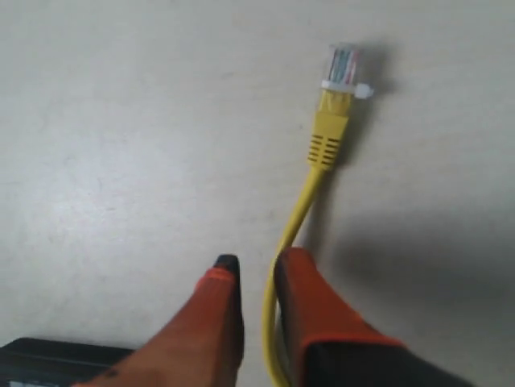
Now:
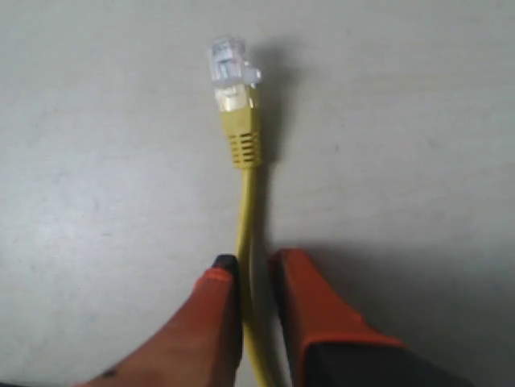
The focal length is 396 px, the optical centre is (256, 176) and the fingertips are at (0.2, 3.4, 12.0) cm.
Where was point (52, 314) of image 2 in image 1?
[70, 277]
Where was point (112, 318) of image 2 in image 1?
[120, 279]
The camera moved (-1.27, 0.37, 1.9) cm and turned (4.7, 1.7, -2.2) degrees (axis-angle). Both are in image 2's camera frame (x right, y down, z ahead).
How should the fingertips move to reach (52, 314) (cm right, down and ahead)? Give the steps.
Same point in image 1: (70, 277)
Lens distortion: small
Corrected for the turn = (70, 277) rotated by (-4.7, -1.7, 2.2) degrees = (46, 306)
Disparity in y = 306 - 314 = -8 px, too small to triangulate
Estimated depth ≈ 15.5 cm
Right of the camera = (x - centre x) · depth / focal length = (52 - 256) · 15.5 / 396 = -8.0 cm
Down from the camera = (y - centre y) · depth / focal length = (314 - 176) · 15.5 / 396 = 5.4 cm
From the fingertips = (right, down, depth) - fingertips = (-8.0, 5.4, 15.5) - (0.2, 3.4, 12.0) = (-8.2, 2.0, 3.5) cm
Between the fingers? no
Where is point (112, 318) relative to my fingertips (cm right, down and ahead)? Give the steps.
Same point in image 1: (120, 279)
Lens distortion: small
Corrected for the turn = (120, 279) rotated by (-4.7, -1.7, 2.2) degrees = (98, 310)
Disparity in x = 98 - 112 = -14 px
Pixels from centre = 98 - 256 = -158 px
Depth = (focal length · move right - pixels from centre · move ahead) / disparity = (396 · (-1.27) - (-158) · 1.9) / (-14) = (-502.92 - (-300.2)) / (-14) = -202.72 / (-14) = 14.5 cm
Right of the camera = (x - centre x) · depth / focal length = (112 - 256) · 14.5 / 396 = -5.3 cm
Down from the camera = (y - centre y) · depth / focal length = (318 - 176) · 14.5 / 396 = 5.2 cm
From the fingertips = (right, down, depth) - fingertips = (-5.3, 5.2, 14.5) - (0.2, 3.4, 12.0) = (-5.5, 1.8, 2.5) cm
Between the fingers? no
